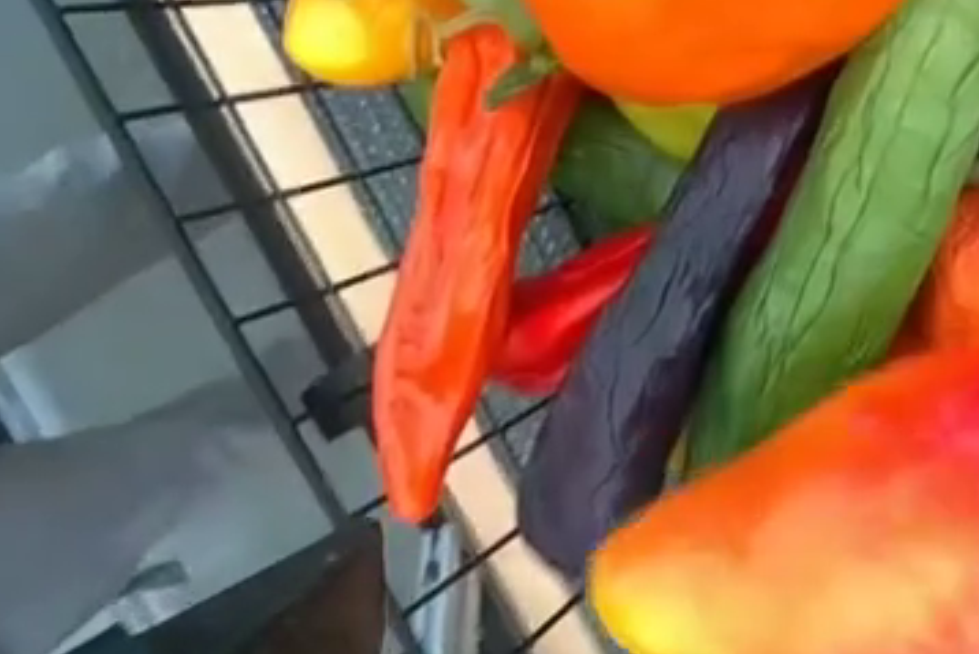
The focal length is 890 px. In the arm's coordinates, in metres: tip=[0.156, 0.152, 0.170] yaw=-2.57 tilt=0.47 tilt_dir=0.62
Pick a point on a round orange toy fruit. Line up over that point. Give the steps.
Round orange toy fruit: at (698, 1)
Going straight down, the gripper lands at: (869, 348)
Gap right in the picture ≈ -0.025 m
Gap up in the picture ≈ 0.065 m
Picture right, in the arm's axes = (cos(yaw), sin(yaw)) = (cos(-2.57), sin(-2.57)) = (-0.841, -0.541)
Picture up, in the arm's axes = (-sin(yaw), cos(yaw)) = (0.541, -0.841)
Move = gap right * picture right + gap up * picture up = -0.025 * (-0.841, -0.541) + 0.065 * (0.541, -0.841) = (0.056, -0.041) m
Target = tip + move = (0.156, 0.152) + (0.056, -0.041) = (0.212, 0.111) m
Distance to move = sqrt(0.056^2 + (-0.041)^2) = 0.069 m
Lined up before the move (within 0.02 m)? 0.069 >= 0.02, so no
